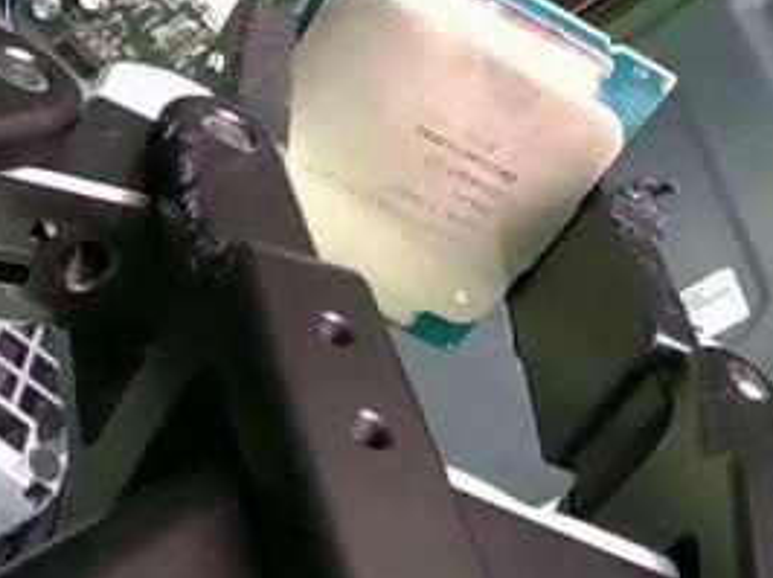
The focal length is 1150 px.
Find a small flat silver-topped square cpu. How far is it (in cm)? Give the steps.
Pixel: (469, 137)
Edges: (295, 55), (569, 220)
Apparent size = sqrt((569 - 295)^2 + (220 - 55)^2) = 320 px
Physical size ≈ 4.2 cm
Depth = focal length * physical size / apparent size = 1150 * 4.2 / 320 = 15.1 cm
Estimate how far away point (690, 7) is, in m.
0.315
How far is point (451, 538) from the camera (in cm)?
7.2
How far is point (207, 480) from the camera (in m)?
0.078
